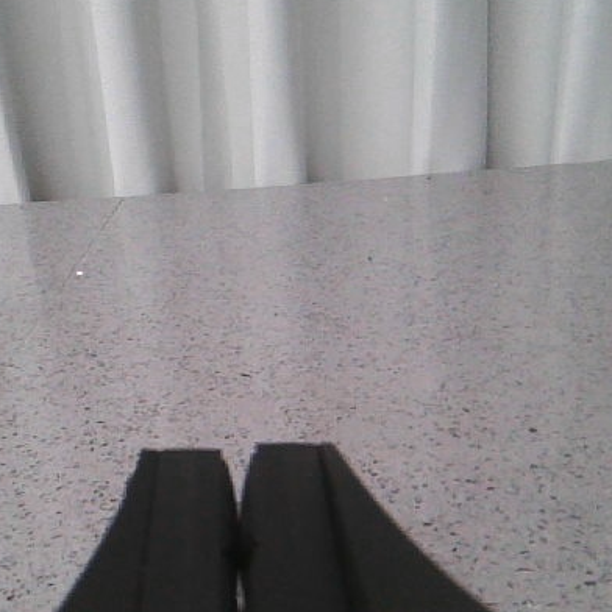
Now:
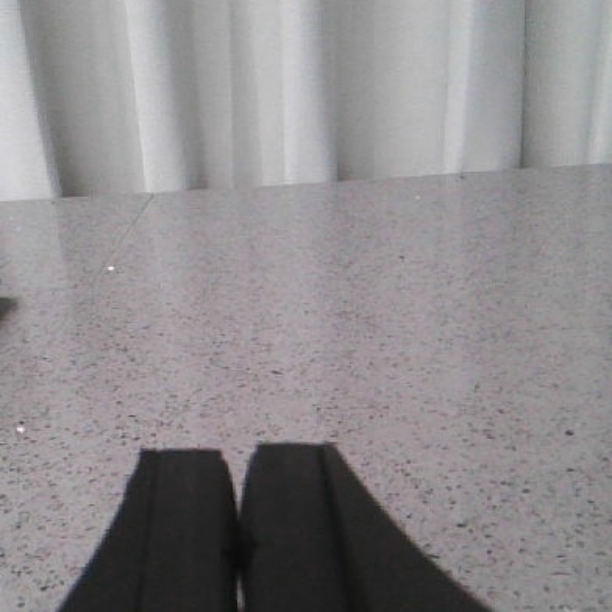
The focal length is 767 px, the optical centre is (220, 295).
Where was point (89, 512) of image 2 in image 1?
[56, 520]
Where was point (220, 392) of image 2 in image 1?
[189, 396]
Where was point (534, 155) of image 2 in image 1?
[499, 156]
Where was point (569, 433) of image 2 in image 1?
[532, 430]
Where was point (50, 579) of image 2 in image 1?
[16, 589]
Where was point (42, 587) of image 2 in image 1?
[9, 597]
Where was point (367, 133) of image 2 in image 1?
[335, 135]
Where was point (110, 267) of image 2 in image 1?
[78, 272]
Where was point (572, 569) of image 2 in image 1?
[535, 564]
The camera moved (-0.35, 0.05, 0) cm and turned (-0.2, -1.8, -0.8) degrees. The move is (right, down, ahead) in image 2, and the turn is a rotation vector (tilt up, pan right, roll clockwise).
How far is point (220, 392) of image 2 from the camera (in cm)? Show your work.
In image 1: (189, 396)
Lens distortion: small
Corrected for the turn = (189, 396) rotated by (0.2, 1.8, 0.8) degrees = (212, 393)
Parallax in x = 212 − 220 = -8 px, too small to triangulate
Depth by eye ≈ 35.6 cm
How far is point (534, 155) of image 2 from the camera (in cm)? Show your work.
In image 1: (499, 156)
Lens distortion: small
Corrected for the turn = (499, 156) rotated by (0.2, 1.8, 0.8) degrees = (529, 156)
Parallax in x = 529 − 534 = -5 px, too small to triangulate
Depth by eye ≈ 69.9 cm
